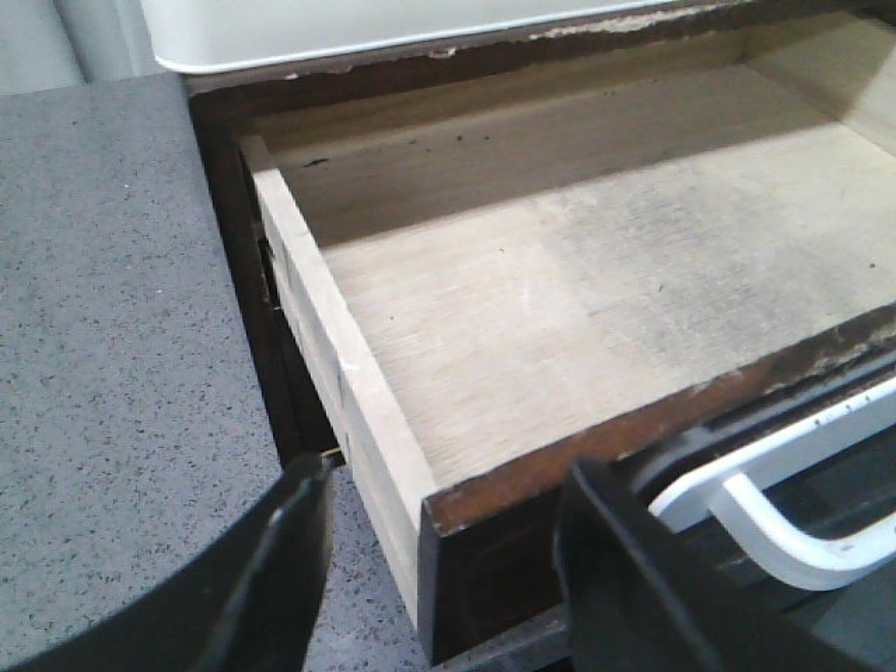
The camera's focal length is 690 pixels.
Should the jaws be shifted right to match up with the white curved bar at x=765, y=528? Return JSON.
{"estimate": true}
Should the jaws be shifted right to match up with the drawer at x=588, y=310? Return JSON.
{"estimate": true}
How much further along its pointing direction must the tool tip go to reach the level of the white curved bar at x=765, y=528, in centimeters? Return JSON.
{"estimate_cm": 1.9}
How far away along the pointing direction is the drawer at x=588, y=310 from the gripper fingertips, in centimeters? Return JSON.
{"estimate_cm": 17.0}
